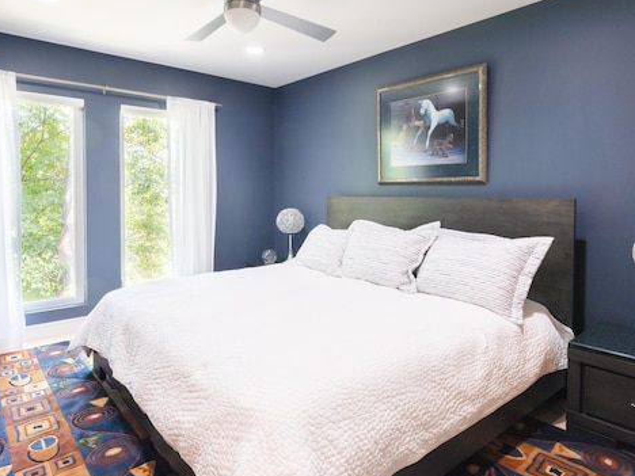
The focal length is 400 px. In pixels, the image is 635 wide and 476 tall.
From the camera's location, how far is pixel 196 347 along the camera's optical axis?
1.74m

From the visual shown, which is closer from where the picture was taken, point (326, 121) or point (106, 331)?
point (106, 331)

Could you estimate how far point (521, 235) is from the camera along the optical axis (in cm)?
278

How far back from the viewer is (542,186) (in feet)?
9.18

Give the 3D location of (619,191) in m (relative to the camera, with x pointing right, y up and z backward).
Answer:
(1.76, 0.28, -2.50)

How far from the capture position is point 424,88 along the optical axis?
328cm

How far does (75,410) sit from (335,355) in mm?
1723

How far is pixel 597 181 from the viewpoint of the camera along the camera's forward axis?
257 cm

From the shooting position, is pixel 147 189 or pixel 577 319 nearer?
pixel 577 319

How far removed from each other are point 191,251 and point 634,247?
3.38m

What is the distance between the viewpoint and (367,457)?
1.40 m

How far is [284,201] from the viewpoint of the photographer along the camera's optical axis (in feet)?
15.7

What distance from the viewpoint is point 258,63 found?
3.77 m

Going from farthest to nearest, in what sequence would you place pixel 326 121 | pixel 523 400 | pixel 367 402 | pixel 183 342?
pixel 326 121 > pixel 523 400 > pixel 183 342 > pixel 367 402

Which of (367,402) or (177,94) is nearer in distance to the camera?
(367,402)

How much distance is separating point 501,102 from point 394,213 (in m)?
1.16

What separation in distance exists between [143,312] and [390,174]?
2365 millimetres

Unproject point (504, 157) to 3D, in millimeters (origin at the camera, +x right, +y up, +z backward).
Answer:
(1320, 582, -2957)

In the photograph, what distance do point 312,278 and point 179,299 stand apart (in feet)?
3.39

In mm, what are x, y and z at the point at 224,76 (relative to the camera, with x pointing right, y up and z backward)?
(-1022, 1766, -4213)

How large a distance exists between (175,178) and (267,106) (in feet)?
5.02

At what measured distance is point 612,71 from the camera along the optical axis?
2.45 meters

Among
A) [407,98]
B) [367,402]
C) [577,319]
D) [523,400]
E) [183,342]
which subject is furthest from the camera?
[407,98]
